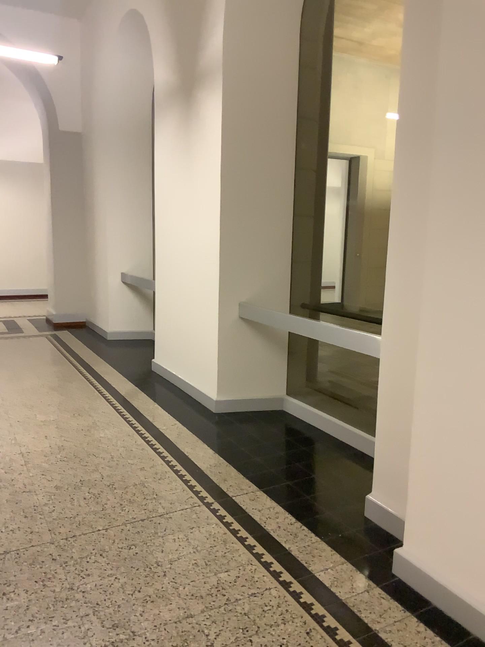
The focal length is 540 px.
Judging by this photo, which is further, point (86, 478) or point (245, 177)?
point (245, 177)

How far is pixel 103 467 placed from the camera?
3471 mm

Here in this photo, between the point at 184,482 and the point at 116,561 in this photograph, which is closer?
the point at 116,561

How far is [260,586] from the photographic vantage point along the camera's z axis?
2332mm

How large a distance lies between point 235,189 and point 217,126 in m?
0.52

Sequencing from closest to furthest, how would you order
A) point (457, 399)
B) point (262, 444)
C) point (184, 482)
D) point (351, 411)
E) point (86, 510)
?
point (457, 399) < point (86, 510) < point (184, 482) < point (262, 444) < point (351, 411)

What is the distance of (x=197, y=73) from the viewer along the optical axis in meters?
4.54

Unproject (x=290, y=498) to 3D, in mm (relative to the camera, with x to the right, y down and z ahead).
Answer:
(286, 1059, 3127)

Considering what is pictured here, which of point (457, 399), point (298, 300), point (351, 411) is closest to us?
point (457, 399)

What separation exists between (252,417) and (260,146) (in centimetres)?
223

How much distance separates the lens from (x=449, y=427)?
7.05 feet

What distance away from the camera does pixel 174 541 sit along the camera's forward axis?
8.75ft

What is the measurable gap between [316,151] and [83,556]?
3610 millimetres

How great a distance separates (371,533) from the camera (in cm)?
275

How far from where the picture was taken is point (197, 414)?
4531 millimetres

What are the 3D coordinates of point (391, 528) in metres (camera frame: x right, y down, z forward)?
(0.74, 1.05, 2.64)

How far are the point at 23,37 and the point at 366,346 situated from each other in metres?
3.54

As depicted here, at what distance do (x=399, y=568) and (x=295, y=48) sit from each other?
12.5ft

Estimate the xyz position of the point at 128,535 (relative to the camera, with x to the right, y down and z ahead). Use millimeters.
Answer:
(-567, 1103, 2695)

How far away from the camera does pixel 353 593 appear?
7.53ft

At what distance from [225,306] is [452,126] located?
2.71 metres

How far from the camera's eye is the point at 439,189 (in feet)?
7.13

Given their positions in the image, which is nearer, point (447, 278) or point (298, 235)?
point (447, 278)
